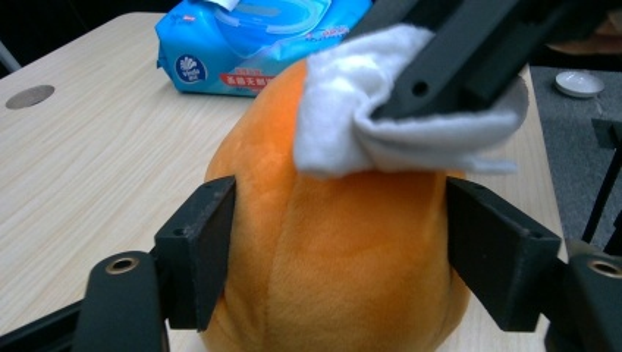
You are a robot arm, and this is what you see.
What distance separates the spot at 544,113 from the spot at 185,106, in cm? Number only.

141.5

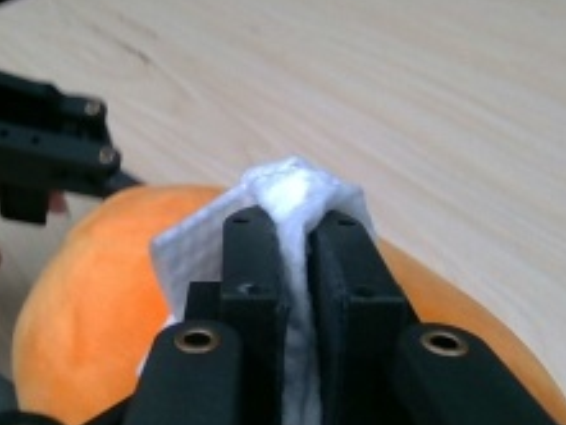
What distance separates the spot at 247,262 from the spot at 339,390, in cm? Number only.

2.2

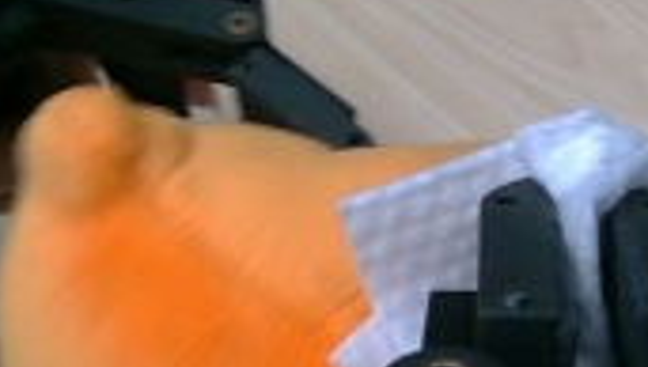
What distance separates the spot at 437,365 from the spot at 316,289, in cm? Number only.

5.0

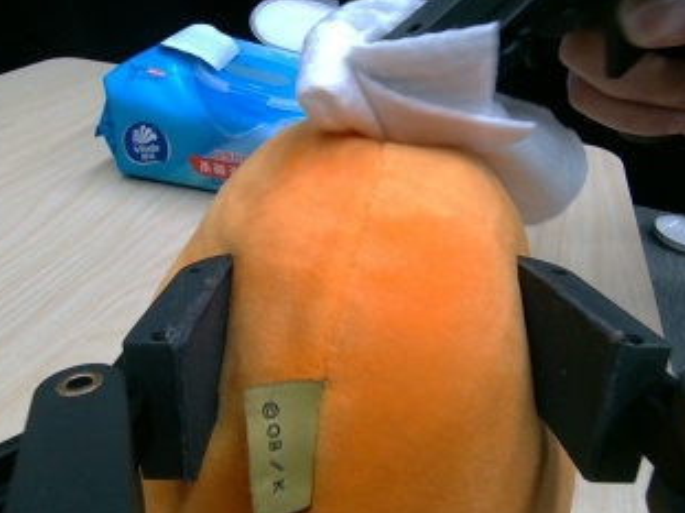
What distance separates the spot at 333,150 from the spot at 426,379, in cm? Number only.

4.4

